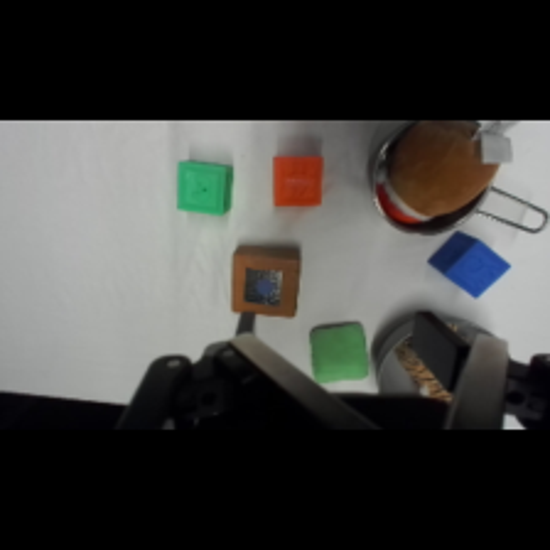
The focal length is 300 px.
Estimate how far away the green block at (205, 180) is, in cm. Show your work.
Real size ~ 5.6 cm
Opposite edges: (205, 163), (205, 212)
Size in pixels = 212 - 163 = 49 px
Distance from the camera = focal length * real size / size in pixels = 300 * 5.6 / 49 = 34.3 cm
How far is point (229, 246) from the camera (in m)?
0.42
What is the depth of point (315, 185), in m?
0.34
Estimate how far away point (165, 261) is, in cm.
43.3
